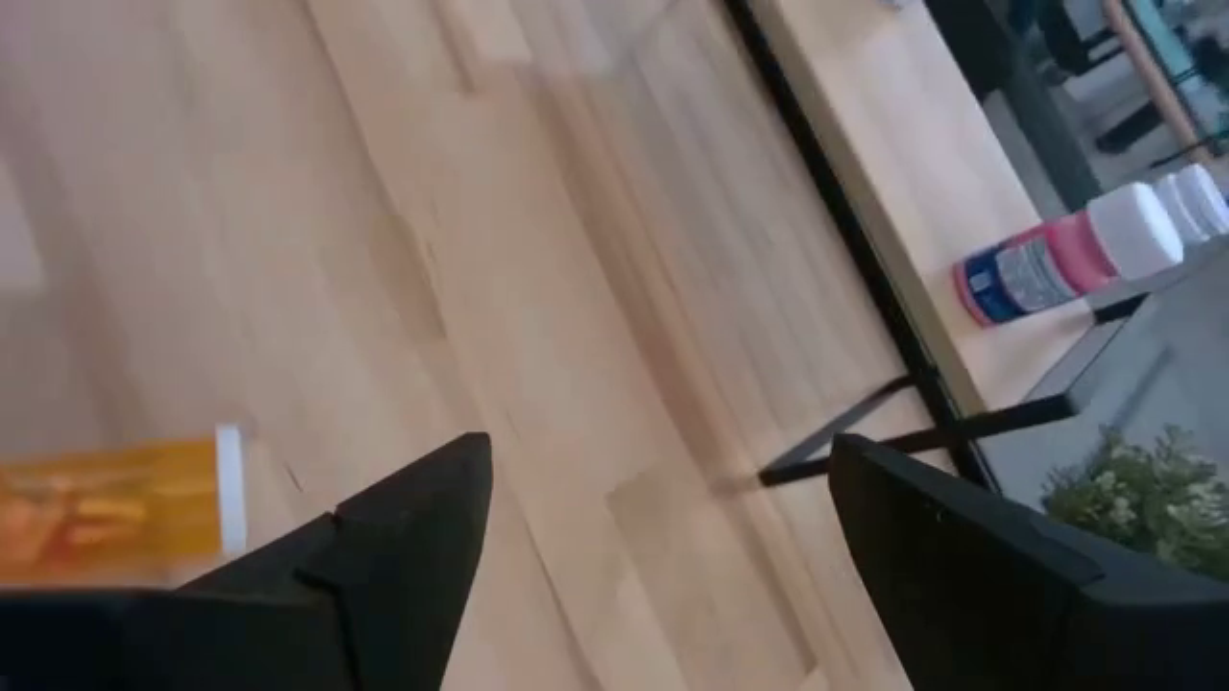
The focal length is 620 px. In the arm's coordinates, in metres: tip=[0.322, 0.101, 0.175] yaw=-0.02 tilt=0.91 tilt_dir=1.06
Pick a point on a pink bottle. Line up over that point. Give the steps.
Pink bottle: at (1110, 242)
Spot straight below the gripper: (394, 548)
Offset right in the image ≈ 0.227 m
Offset up in the image ≈ 0.118 m
Image right, in the arm's axes = (cos(yaw), sin(yaw)) = (cos(-0.02), sin(-0.02)) = (1.000, -0.020)
Image up, in the arm's axes = (-sin(yaw), cos(yaw)) = (0.020, 1.000)
Move = offset right × image right + offset up × image up = 0.227 × (1.000, -0.020) + 0.118 × (0.020, 1.000) = (0.229, 0.113) m
Target = tip + move = (0.322, 0.101) + (0.229, 0.113) = (0.551, 0.214) m
Length of the move = √(0.229² + 0.113²) = 0.255 m
Lined up to begin with (within 0.02 m)? 0.255 ≥ 0.02, so no
